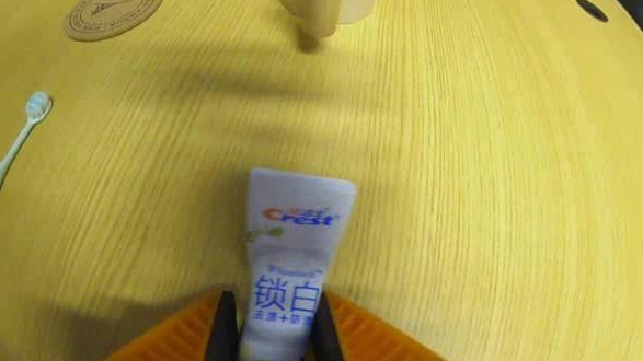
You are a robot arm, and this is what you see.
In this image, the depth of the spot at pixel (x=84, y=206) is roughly 0.157 metres.
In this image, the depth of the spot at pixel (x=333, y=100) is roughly 0.203 metres.
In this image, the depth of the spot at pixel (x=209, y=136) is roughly 0.184 metres.
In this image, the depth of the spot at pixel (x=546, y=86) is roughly 0.232 metres.
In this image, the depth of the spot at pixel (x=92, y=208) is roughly 0.157 metres.
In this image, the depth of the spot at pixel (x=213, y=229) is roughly 0.163 metres.
